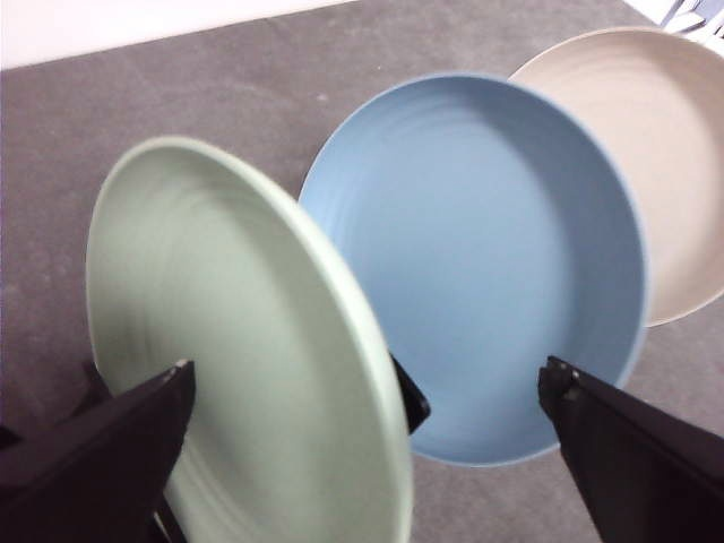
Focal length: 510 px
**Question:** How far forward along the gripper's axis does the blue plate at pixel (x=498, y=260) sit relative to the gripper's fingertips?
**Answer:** approximately 5.4 inches

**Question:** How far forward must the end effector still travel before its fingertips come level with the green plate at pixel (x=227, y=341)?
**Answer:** approximately 2.9 inches

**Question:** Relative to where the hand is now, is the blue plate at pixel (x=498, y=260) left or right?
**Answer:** right

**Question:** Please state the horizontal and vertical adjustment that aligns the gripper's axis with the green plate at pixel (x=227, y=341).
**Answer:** 2.3 inches left, 1.2 inches down

